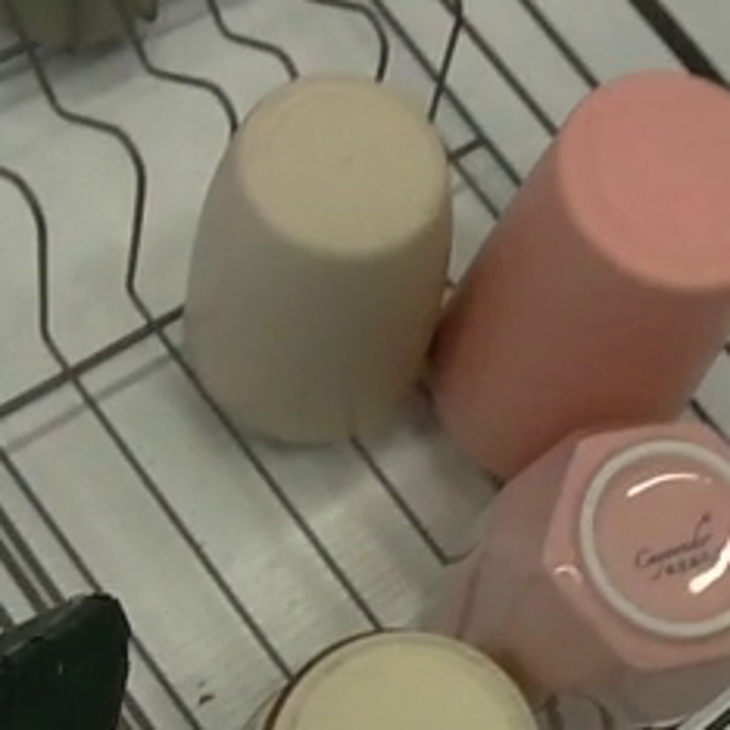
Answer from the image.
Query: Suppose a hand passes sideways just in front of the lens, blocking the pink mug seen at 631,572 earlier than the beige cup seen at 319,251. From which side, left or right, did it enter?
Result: right
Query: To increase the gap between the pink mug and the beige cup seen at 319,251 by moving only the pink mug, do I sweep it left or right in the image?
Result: right
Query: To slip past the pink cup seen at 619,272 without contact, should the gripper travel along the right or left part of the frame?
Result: left
